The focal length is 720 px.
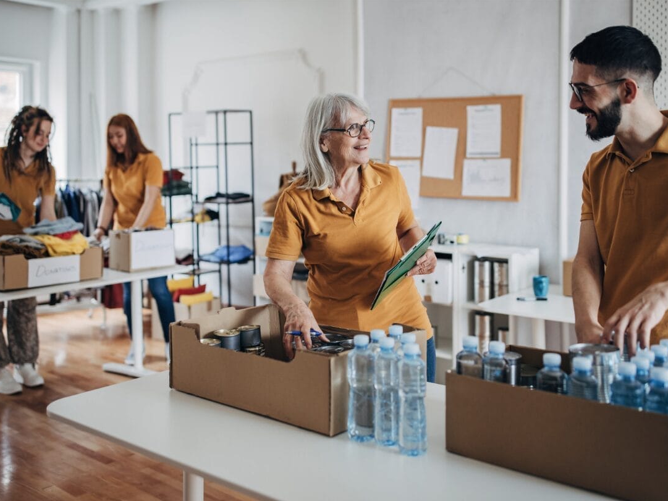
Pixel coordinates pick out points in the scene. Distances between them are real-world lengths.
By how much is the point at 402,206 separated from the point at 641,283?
0.82m

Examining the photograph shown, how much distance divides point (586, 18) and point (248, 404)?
3289mm

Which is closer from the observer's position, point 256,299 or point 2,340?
point 2,340

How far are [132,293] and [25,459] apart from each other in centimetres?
133

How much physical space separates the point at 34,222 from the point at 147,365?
1234mm

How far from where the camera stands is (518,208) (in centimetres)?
444

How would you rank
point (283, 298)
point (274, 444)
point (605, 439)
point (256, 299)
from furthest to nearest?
point (256, 299), point (283, 298), point (274, 444), point (605, 439)

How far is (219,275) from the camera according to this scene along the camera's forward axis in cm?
663

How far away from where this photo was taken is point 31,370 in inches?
175

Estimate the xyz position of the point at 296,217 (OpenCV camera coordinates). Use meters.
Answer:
(-0.11, -0.10, 2.18)

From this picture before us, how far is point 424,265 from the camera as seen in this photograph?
2187 mm

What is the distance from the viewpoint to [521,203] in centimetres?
442

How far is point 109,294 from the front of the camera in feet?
18.2

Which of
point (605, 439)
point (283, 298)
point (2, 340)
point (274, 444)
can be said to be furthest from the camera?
point (2, 340)

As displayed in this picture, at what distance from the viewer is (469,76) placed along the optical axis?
14.9 ft

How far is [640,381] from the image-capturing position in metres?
1.25

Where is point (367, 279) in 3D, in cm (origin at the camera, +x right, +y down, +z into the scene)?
(10, 9, 221)

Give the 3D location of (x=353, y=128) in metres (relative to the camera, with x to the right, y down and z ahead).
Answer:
(0.06, -0.37, 2.17)

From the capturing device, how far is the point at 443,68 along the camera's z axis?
15.3 feet

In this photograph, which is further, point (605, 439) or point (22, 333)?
point (22, 333)

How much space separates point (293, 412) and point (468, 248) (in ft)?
9.40

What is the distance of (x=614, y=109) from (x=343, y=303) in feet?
3.12
